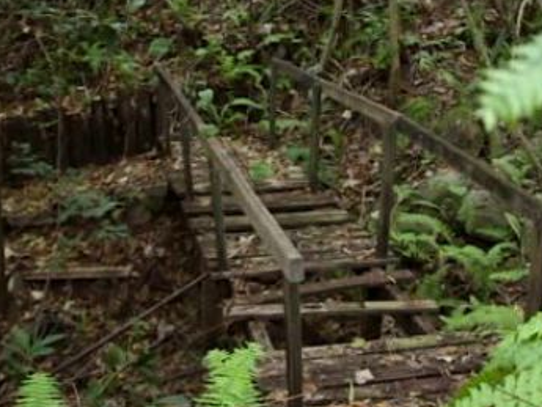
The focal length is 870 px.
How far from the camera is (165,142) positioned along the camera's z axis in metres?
9.27

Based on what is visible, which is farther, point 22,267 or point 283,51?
point 283,51

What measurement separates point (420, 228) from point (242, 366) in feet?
13.4

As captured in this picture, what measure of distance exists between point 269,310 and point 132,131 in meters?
4.48

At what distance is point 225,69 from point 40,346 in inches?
189

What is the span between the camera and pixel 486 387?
2178mm

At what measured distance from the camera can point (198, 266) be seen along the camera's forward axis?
779 cm

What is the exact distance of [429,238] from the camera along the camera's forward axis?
6.68 metres

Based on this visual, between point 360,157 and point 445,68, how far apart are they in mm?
1617

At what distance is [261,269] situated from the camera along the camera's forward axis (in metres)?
6.13

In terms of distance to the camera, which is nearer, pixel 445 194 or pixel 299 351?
pixel 299 351

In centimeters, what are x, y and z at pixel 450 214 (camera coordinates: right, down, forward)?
(156, 10, 751)

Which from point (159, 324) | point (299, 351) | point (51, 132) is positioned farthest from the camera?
point (51, 132)

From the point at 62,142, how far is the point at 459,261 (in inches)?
165

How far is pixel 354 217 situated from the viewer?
747cm

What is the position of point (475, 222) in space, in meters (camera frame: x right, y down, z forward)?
(1.72, 0.16, 7.20)

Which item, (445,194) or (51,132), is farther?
(51,132)

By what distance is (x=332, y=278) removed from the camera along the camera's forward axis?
6162 mm

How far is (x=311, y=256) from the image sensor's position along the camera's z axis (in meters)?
6.34

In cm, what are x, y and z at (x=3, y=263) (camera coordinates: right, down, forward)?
(-198, 45, 680)

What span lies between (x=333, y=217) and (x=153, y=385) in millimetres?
1910

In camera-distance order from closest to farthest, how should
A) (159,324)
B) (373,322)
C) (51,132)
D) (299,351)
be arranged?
1. (299,351)
2. (373,322)
3. (159,324)
4. (51,132)

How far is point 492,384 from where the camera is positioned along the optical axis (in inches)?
97.5
